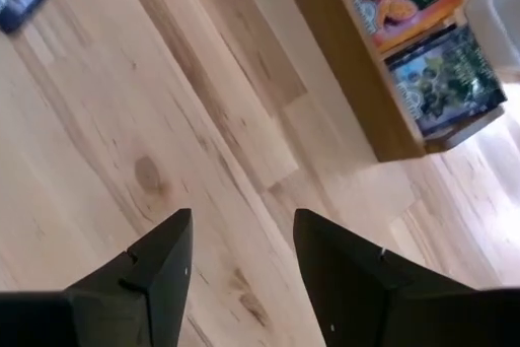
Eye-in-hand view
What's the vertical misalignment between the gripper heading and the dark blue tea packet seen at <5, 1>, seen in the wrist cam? 8.2 cm up.
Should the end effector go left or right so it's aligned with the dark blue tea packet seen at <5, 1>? Left.
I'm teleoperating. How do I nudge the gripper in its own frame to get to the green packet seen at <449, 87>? 16.8 cm to the right, 2.3 cm up, 16.1 cm forward.
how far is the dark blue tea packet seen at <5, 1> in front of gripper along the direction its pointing 15.7 cm.
